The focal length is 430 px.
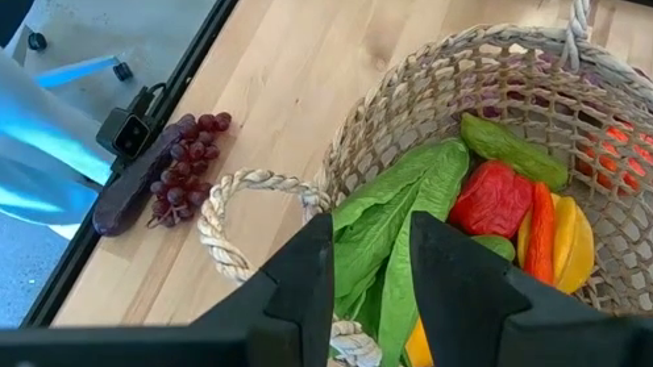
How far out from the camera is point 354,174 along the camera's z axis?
0.353 m

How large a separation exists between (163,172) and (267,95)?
0.160m

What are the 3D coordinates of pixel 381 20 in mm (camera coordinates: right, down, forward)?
(74, -221, 557)

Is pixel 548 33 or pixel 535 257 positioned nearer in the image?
pixel 548 33

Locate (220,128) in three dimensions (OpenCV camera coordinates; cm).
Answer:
(-12.6, -6.6, 49.9)

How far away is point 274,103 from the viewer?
0.525 m

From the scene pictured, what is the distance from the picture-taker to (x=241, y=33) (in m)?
0.563

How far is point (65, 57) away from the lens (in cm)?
157.1

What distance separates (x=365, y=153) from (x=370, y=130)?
2.3 cm

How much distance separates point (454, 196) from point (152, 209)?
32.4 cm

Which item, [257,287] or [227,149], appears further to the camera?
[227,149]

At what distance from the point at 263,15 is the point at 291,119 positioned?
0.555ft

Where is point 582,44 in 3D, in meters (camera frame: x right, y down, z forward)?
(0.176, -0.096, 0.281)

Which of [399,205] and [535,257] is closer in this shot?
[399,205]

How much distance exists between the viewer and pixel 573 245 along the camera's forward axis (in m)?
0.361

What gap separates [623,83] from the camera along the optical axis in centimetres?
28.5

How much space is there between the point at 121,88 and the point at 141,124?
118.3 cm

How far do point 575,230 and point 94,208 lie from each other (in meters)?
0.491

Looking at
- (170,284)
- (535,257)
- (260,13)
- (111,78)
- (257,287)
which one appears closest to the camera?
(257,287)

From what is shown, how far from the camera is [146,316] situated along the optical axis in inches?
17.90

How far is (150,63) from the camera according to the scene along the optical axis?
5.056ft

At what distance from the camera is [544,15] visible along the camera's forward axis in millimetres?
543

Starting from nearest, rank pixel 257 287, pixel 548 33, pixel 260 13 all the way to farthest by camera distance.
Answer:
pixel 257 287
pixel 548 33
pixel 260 13
